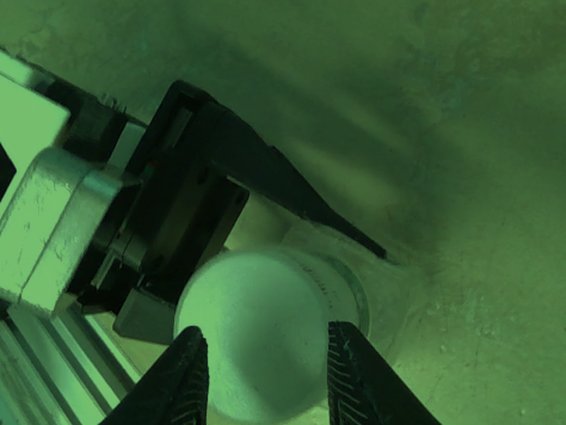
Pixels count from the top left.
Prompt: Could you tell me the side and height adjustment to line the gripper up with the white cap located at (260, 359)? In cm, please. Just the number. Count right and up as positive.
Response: [-0.1, -0.5]

